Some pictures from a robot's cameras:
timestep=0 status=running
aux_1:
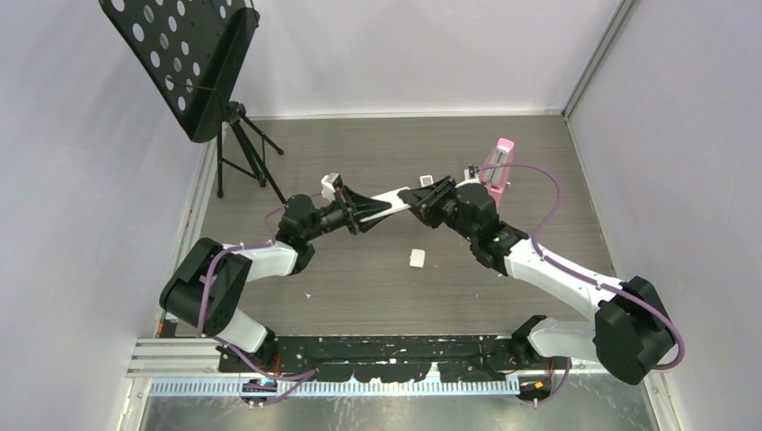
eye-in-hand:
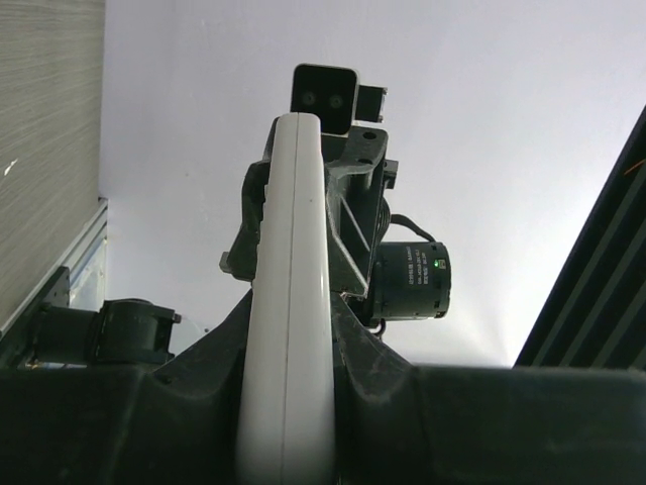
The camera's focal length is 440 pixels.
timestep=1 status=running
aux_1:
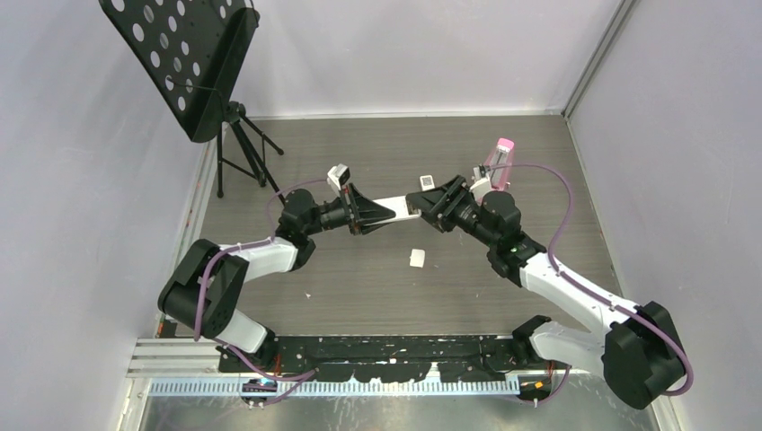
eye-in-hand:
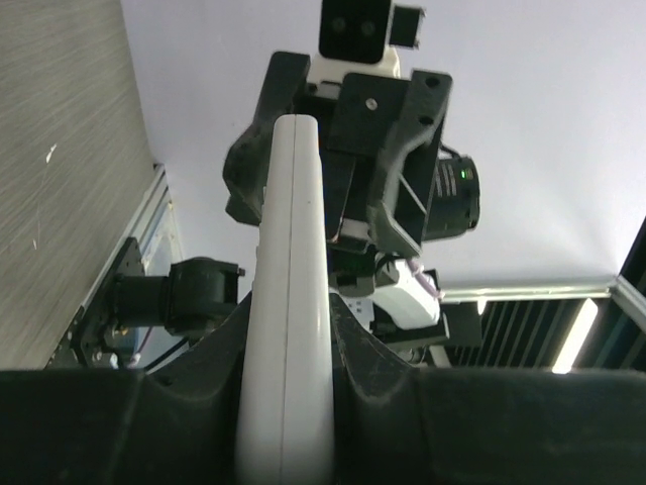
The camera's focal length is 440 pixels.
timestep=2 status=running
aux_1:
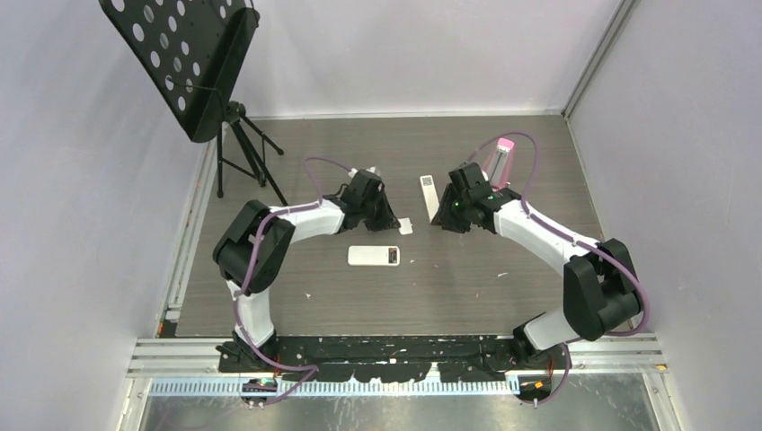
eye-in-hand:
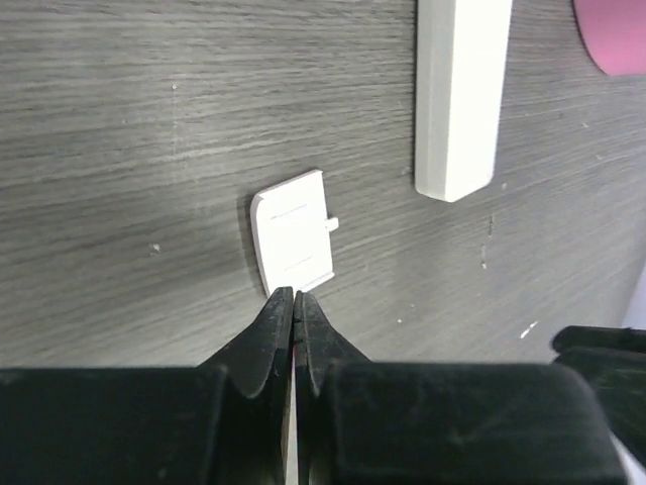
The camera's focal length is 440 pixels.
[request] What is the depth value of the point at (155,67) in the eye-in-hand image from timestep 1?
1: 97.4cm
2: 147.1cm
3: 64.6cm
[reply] 3
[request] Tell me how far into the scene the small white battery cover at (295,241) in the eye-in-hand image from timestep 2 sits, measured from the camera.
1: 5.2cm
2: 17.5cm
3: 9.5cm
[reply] 2
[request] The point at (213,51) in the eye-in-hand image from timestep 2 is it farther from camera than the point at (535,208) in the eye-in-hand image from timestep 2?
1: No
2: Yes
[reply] 1
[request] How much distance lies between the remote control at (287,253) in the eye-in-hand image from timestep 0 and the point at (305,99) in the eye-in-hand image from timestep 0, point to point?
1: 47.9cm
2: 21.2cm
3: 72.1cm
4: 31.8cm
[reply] 2
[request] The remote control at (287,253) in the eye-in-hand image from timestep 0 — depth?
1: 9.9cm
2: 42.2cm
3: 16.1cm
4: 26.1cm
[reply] 1
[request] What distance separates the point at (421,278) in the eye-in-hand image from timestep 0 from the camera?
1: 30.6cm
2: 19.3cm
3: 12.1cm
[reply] 1
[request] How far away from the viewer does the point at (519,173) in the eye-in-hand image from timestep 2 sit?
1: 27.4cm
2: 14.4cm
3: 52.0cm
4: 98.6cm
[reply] 1
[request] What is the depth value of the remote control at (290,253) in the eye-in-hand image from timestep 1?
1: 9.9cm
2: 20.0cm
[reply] 1
